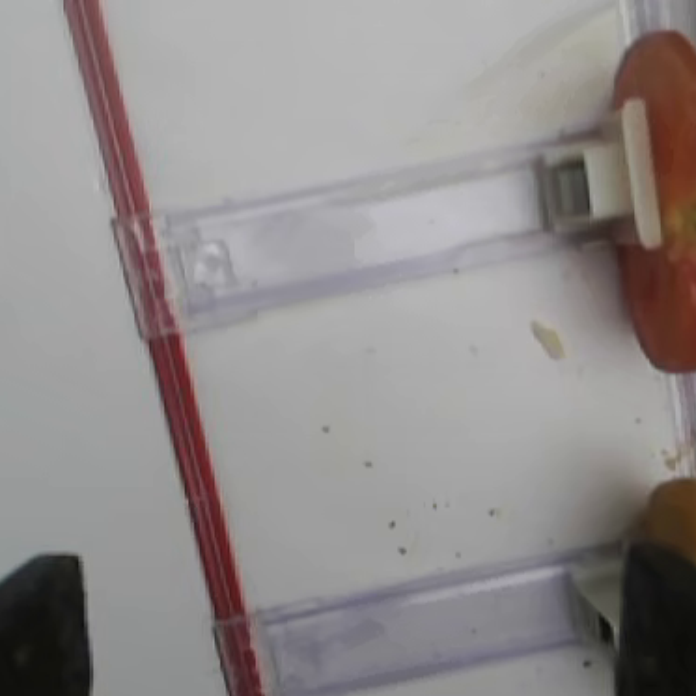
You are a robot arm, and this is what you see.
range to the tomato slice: 24.6 cm.
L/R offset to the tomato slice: Right: 8.8 cm.
